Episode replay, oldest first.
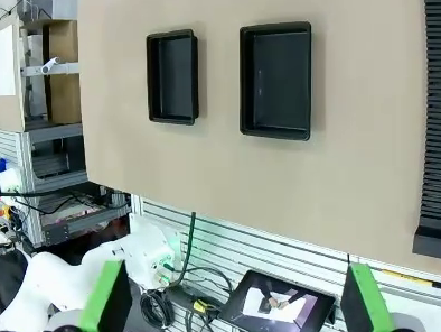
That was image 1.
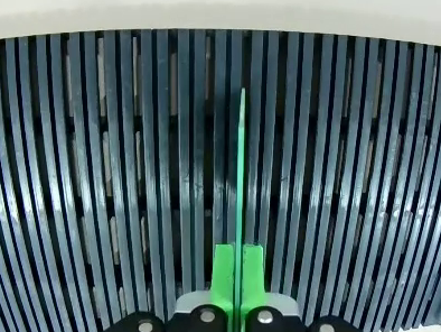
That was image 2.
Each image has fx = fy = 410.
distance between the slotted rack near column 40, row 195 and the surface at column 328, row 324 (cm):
14.8
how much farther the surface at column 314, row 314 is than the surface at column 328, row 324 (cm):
12.1
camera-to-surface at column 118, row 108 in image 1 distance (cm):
99.4
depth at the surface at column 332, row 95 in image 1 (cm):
61.8
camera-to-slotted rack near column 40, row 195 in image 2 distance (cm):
18.5
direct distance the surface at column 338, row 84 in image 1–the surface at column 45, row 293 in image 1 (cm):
84.5
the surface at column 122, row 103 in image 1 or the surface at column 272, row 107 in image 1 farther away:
surface at column 122, row 103 in image 1
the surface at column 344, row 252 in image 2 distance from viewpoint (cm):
20.8
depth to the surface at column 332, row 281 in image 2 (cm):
21.3
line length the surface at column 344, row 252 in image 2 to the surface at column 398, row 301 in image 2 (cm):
5.9
